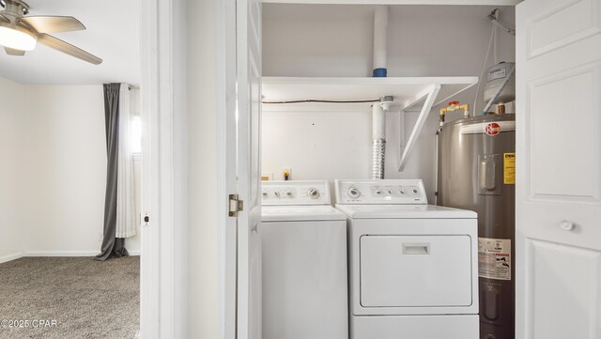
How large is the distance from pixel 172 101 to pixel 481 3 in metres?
1.78

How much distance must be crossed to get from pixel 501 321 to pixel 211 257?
1734mm

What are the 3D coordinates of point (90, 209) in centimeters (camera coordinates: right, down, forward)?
(-291, 56, 369)

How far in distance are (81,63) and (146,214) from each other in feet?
10.2

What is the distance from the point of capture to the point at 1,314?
7.01 feet

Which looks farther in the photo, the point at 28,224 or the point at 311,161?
the point at 28,224

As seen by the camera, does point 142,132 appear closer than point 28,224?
Yes

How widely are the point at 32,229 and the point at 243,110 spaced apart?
15.3 feet

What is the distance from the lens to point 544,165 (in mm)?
1314

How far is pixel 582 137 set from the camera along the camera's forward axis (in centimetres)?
119

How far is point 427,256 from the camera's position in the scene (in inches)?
57.4

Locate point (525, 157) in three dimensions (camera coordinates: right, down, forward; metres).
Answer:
(1.18, -0.06, 1.39)

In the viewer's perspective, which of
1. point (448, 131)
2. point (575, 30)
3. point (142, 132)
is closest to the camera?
point (142, 132)

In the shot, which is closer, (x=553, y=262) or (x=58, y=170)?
(x=553, y=262)

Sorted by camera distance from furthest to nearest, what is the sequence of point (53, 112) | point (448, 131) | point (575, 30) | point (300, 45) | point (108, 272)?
point (53, 112)
point (108, 272)
point (300, 45)
point (448, 131)
point (575, 30)

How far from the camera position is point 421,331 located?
1.45 metres

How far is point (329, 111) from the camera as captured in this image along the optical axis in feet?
7.35

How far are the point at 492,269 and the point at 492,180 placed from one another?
524 mm

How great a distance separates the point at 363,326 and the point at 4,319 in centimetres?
272

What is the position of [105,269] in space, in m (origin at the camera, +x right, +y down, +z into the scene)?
(-2.29, 1.18, 3.12)

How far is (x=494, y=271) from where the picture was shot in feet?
5.18

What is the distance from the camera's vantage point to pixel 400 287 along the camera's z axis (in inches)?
57.0

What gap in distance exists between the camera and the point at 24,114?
3.66m
